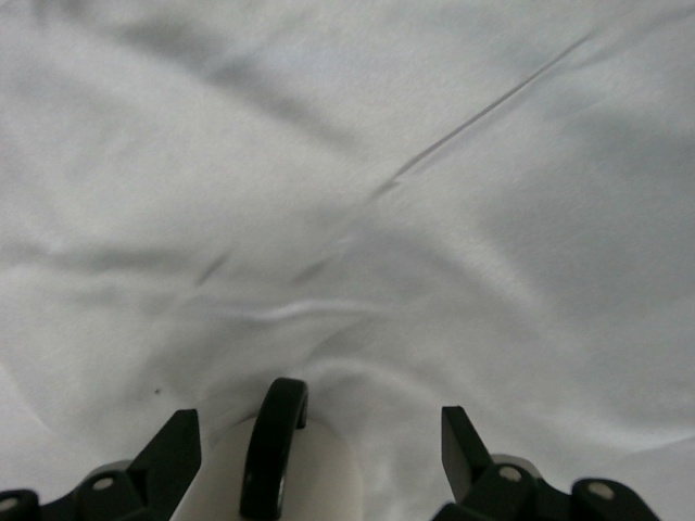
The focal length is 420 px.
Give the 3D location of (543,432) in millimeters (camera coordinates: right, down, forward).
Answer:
(103, 91, 223)

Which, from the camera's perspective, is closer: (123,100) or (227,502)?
(227,502)

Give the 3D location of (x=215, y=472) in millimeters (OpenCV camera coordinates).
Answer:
(-61, 95, 188)

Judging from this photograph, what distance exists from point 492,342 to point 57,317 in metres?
0.229

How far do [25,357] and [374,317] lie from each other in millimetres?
194

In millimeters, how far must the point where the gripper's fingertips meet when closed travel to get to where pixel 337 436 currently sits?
77

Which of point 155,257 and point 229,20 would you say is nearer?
point 229,20

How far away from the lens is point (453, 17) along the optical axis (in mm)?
174

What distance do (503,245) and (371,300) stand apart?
6.8 centimetres

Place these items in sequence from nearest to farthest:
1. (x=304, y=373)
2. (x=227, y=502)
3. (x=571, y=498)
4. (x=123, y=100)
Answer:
(x=571, y=498)
(x=227, y=502)
(x=123, y=100)
(x=304, y=373)

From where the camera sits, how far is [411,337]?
21.3 cm

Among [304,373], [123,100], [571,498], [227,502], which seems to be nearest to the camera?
[571,498]

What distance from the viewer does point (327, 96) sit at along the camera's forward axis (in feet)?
0.607

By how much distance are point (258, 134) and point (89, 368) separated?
0.526ft

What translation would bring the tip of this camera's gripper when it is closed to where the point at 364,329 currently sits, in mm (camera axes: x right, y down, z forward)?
(18, -26, 50)

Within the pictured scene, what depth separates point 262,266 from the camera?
0.208m

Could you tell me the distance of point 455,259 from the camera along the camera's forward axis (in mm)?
201

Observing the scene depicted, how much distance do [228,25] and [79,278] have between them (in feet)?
0.478

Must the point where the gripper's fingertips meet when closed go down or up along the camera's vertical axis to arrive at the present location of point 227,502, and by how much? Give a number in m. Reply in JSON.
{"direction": "down", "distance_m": 0.037}

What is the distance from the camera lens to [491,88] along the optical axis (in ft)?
0.591

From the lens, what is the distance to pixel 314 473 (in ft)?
0.639

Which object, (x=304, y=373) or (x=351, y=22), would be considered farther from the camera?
(x=304, y=373)

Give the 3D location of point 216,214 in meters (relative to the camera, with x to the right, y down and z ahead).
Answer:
(-0.064, -0.023, 0.202)

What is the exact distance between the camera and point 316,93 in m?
0.185

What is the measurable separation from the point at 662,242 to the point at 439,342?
0.372ft

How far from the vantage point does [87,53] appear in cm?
18.6

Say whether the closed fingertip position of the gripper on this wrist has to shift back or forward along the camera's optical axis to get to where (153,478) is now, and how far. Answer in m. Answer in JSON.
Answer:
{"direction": "back", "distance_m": 0.049}
